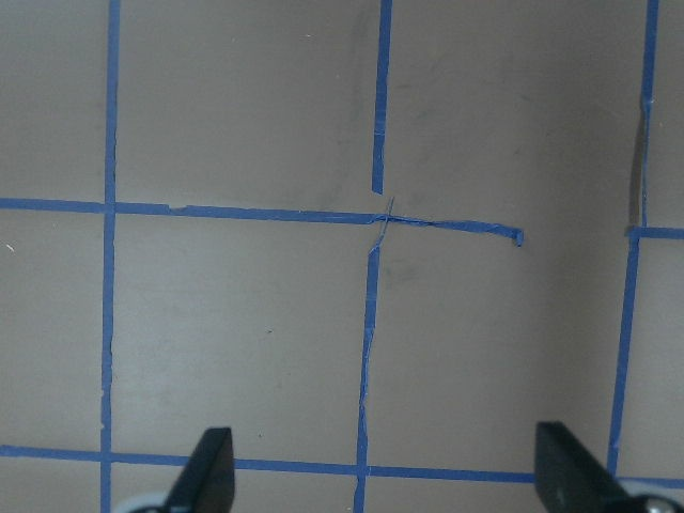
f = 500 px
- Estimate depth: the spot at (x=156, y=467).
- approximately 47.3 cm
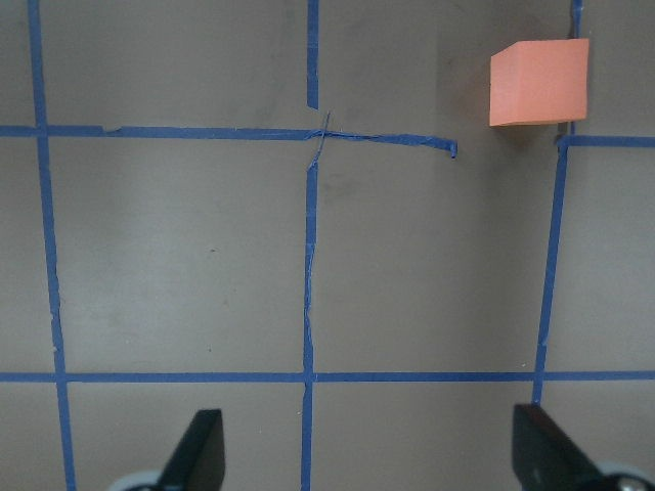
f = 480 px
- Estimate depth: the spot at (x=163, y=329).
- approximately 46.3 cm
